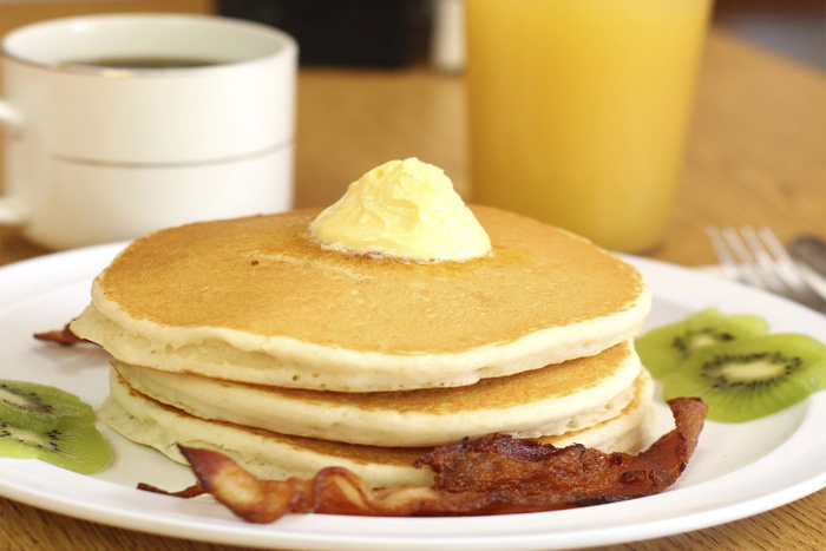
What is the true 3D distance from the top pancake located at x=360, y=306 to the pat of butter located at x=402, y=217? Roughly is fine.
Answer: 3 cm
Could you estimate how far the top pancake located at x=360, y=306 is from the camera? Roughly is fine.
Answer: 32 cm
The pat of butter is how far from the camera? Roughly is fine.
Answer: 35 cm
Camera distance of the kiwi slice located at x=694, y=338? Roughly is fine.
Answer: 40 cm
In this picture, how far from the camera is the black coffee? Roughly is fine.
Answer: 50 cm
